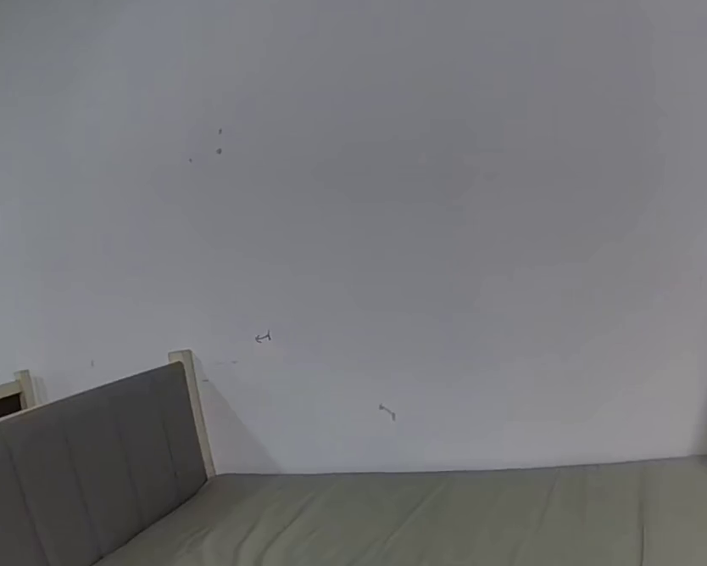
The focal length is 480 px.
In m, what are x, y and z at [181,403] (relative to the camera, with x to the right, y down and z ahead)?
(-0.497, 0.320, 1.303)

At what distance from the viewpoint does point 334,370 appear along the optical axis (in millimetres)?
1262

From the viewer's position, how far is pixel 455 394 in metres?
1.161

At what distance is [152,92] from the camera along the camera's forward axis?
1446 mm

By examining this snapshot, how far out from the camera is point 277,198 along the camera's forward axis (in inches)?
51.39

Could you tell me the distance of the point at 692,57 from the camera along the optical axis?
0.956 meters

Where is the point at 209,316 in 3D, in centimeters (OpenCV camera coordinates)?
(-41.9, 8.5, 137.8)

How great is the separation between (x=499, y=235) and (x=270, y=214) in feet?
1.987

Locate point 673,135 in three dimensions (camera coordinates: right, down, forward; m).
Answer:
(0.755, -0.401, 0.982)

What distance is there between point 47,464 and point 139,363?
641 mm

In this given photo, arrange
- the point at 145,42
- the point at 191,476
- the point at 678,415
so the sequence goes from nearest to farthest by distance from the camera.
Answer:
the point at 678,415, the point at 191,476, the point at 145,42

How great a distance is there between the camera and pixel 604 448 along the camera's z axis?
1.039 m

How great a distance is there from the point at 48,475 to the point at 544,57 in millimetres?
1466

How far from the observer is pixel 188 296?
139.9 centimetres

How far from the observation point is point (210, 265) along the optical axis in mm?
1373

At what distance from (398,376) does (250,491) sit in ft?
1.645

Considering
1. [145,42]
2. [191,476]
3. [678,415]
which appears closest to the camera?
[678,415]

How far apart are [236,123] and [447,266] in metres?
0.730

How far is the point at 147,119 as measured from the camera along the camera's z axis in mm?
1449

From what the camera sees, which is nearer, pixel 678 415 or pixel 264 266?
pixel 678 415

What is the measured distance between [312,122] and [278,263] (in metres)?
0.386

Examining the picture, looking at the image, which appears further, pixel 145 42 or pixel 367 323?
pixel 145 42

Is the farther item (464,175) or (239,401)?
(239,401)
